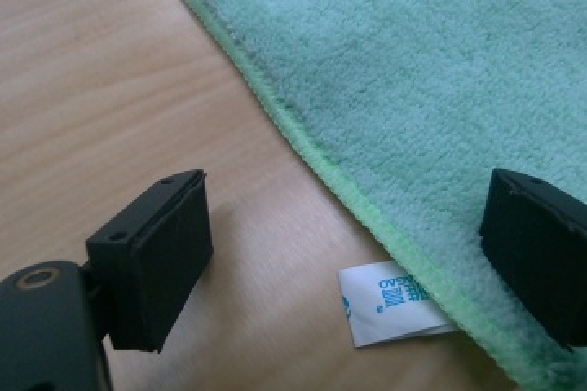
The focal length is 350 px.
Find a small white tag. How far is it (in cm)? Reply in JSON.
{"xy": [392, 311], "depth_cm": 9.5}
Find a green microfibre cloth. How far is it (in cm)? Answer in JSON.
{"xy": [419, 93], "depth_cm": 10.7}
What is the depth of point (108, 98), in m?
0.122
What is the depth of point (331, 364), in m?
0.091
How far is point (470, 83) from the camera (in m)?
0.111
